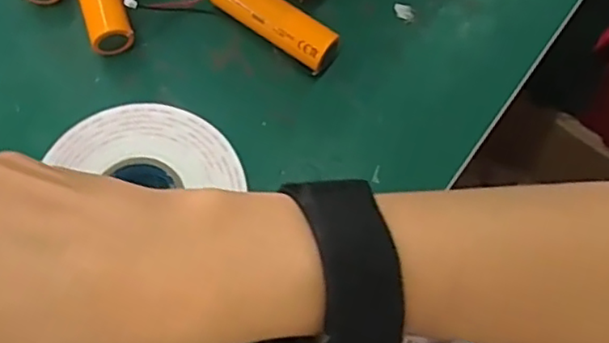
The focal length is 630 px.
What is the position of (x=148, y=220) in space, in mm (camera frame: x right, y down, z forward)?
(-43, 14, 171)

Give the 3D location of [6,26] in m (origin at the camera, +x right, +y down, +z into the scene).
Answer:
(-0.163, -0.079, 0.329)

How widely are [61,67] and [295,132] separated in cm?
13.1

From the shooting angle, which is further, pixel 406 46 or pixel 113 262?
pixel 406 46

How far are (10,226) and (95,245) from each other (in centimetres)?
2.4

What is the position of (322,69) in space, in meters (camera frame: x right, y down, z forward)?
(0.009, -0.054, 0.329)

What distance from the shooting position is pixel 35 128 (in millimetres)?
314

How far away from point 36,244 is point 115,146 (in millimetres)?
129

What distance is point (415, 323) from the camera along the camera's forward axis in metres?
0.187

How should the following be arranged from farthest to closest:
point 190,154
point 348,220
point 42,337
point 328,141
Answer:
point 328,141 > point 190,154 > point 348,220 > point 42,337

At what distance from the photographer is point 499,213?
198mm

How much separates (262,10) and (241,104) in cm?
5.1

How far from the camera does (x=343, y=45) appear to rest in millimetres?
335

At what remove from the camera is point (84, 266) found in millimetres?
161

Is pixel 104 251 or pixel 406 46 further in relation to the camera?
pixel 406 46

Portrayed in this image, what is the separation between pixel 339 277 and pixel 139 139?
0.497 feet

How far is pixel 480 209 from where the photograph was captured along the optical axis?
199 mm

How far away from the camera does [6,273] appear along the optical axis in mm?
159

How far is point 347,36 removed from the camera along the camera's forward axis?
0.337 meters

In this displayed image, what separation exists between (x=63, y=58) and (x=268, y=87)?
112 mm

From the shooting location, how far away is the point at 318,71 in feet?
1.072

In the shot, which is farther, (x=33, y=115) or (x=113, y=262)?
(x=33, y=115)

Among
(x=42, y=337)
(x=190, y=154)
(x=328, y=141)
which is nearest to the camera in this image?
(x=42, y=337)
